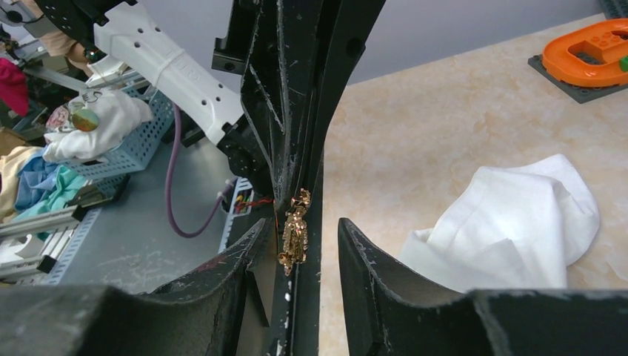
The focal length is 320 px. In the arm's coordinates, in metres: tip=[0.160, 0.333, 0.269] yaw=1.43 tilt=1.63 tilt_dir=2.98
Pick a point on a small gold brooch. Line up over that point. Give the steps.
Small gold brooch: pixel (294, 231)
Spot straight below the gripper: (305, 224)
Offset right in the picture ≈ -0.003 m
Offset up in the picture ≈ -0.008 m
Picture right, in the arm's axes = (cos(yaw), sin(yaw)) = (cos(1.43), sin(1.43)) = (0.140, 0.990)
Picture up, in the arm's axes = (-sin(yaw), cos(yaw)) = (-0.990, 0.140)
Move = offset right × picture right + offset up × picture up = -0.003 × (0.140, 0.990) + (-0.008) × (-0.990, 0.140) = (0.007, -0.004) m
New position = tip + move = (0.160, 0.333) + (0.007, -0.004) = (0.167, 0.329) m
Length of the move = √(0.007² + (-0.004)²) = 0.008 m
Lined up before moving (within 0.02 m)? 0.008 < 0.02, so yes
